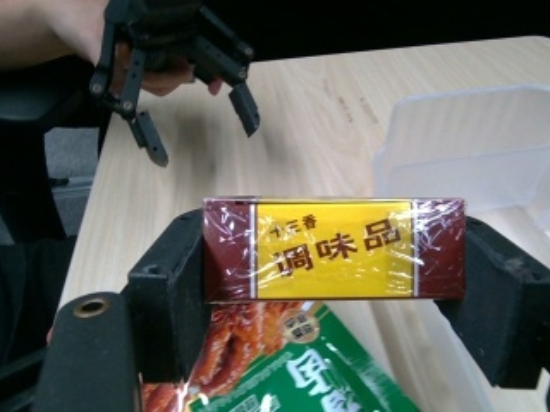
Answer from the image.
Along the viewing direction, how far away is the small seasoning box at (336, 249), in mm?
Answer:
84 mm
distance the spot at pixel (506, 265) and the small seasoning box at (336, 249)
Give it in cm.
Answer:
3.4 cm
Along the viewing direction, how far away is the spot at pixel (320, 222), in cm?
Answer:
8.4 cm
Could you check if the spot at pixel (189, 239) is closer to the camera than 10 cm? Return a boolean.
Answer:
true
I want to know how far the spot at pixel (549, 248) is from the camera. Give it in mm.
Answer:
276 mm
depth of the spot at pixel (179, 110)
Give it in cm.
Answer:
43.4 cm
